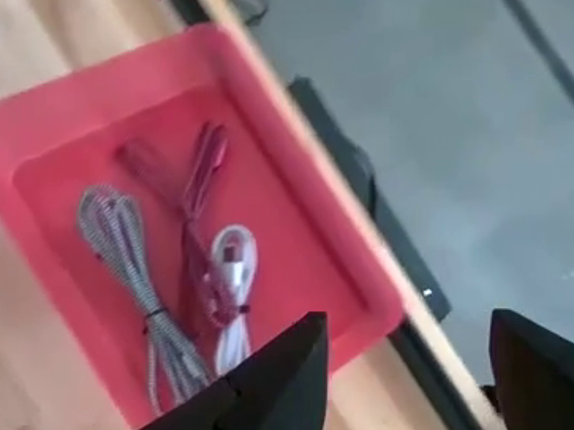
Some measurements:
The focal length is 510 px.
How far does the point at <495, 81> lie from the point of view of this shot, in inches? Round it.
62in
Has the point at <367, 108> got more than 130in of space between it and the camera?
No
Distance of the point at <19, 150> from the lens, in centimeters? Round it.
39cm
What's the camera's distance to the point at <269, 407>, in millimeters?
65mm
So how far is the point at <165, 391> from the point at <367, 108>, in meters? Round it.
1.22m
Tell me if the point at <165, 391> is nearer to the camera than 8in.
No
